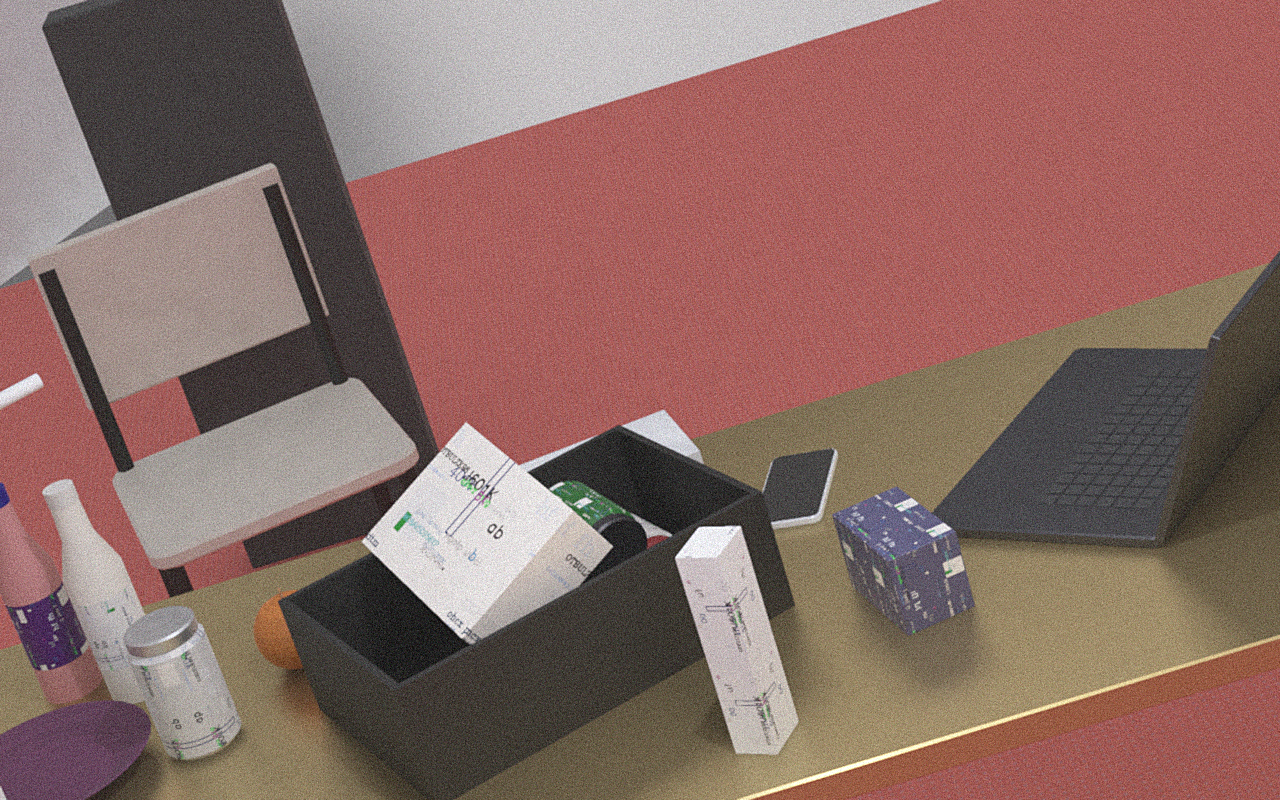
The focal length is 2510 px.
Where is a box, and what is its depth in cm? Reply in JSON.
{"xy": [737, 639], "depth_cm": 202.3}
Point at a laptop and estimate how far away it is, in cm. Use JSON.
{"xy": [1125, 437], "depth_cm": 236.8}
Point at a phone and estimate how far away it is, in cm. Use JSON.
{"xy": [799, 487], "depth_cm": 247.5}
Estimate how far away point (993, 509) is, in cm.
231.5
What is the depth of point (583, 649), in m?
2.177
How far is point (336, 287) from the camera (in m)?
4.549
